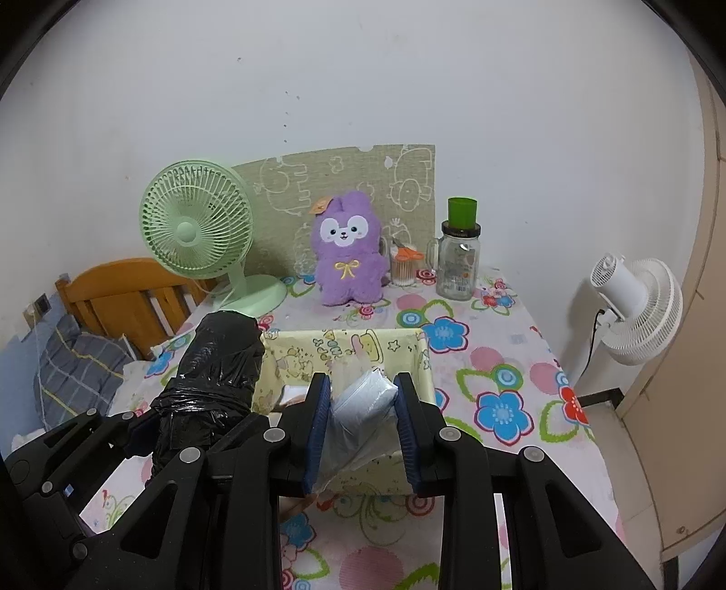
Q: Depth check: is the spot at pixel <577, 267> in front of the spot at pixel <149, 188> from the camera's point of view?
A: no
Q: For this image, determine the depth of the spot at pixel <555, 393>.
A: I'd say 30.7cm.
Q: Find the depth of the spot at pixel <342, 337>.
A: Looks like 31.2cm.
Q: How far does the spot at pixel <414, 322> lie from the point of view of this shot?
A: Depth: 47.3cm.
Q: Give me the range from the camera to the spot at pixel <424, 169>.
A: Looks like 51.0cm.
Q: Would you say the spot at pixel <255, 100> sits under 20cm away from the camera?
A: no
